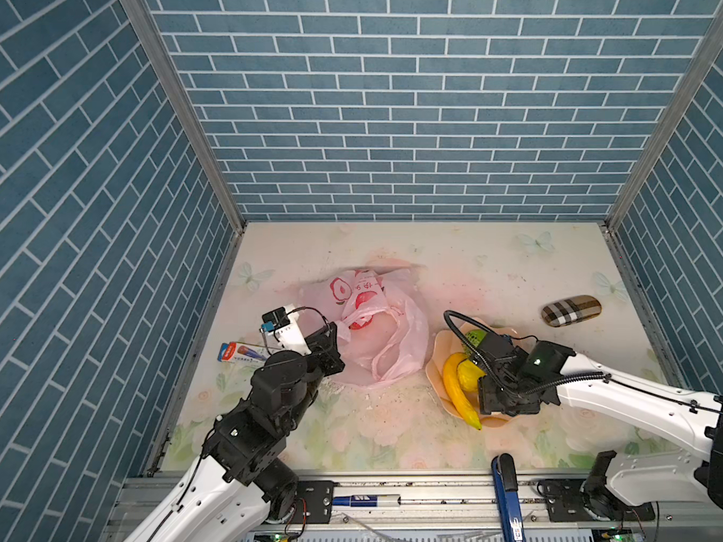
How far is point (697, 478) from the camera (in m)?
0.482
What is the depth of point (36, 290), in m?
0.588
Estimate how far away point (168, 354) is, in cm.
91.4
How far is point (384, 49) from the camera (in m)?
0.867
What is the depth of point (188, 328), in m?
1.002
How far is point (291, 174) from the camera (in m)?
1.128
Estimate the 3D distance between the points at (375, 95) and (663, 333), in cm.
96.3
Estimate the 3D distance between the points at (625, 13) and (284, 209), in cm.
101.1
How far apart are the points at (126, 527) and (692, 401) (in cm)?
95.7
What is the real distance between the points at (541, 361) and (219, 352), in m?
0.759
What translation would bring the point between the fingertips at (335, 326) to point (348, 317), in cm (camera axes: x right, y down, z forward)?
0.7, 0.3, 11.7
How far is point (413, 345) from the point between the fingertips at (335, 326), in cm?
19.1
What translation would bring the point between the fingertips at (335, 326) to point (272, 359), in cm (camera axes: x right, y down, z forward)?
-5.0, 1.2, -19.7
